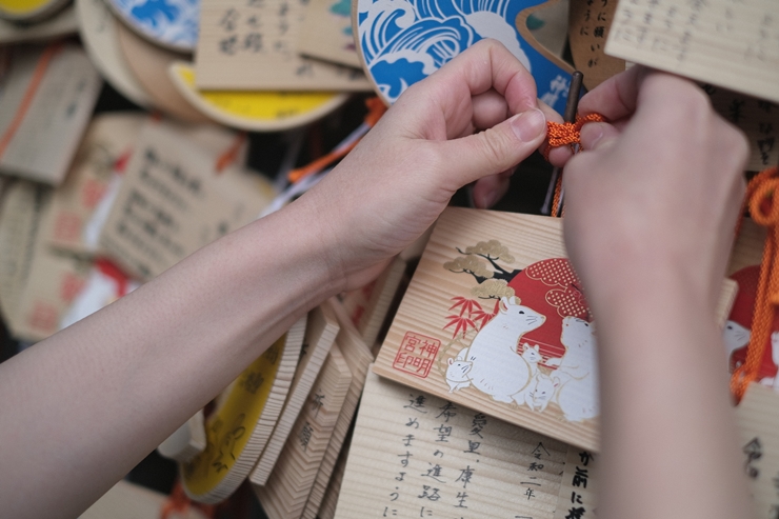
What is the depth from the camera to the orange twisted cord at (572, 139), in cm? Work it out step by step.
Edges: (599, 113), (547, 213)
True size parallel to the image plane ≈ 5.0 cm
Apparent size = sqrt((599 - 547)^2 + (213 - 113)^2) = 113 px
Focal length ≈ 1150 px
Distance from the camera = focal length * true size / apparent size = 1150 * 5.0 / 113 = 50.9 cm
